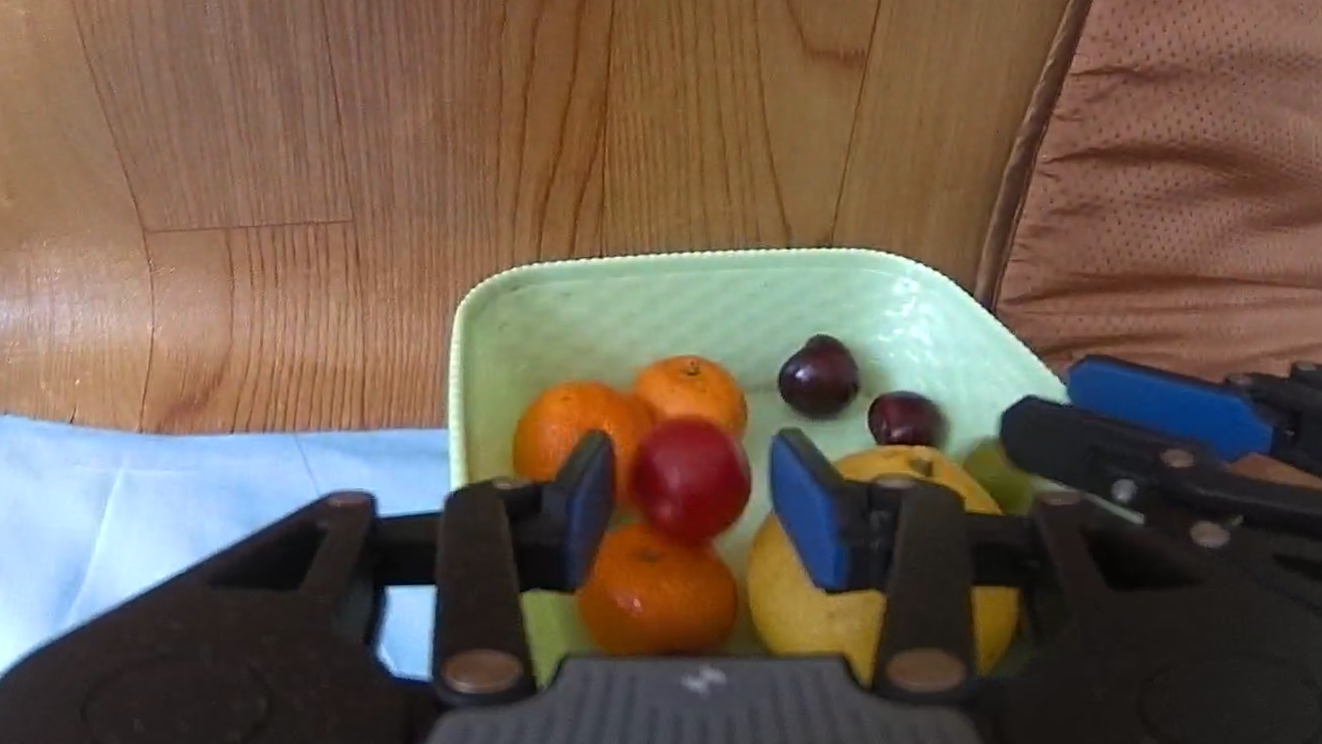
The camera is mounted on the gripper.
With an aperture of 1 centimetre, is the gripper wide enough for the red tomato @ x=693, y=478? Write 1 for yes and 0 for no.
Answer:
0
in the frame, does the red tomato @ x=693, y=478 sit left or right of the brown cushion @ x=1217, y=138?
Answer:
Left.
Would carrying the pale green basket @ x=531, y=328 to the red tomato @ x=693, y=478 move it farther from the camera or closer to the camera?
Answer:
Closer.
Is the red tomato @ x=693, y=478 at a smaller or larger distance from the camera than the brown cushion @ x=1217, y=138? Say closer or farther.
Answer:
Closer.
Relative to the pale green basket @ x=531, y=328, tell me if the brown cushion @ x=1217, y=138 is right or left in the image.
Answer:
Right.
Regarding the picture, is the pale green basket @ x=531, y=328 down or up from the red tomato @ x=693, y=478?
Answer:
Up.
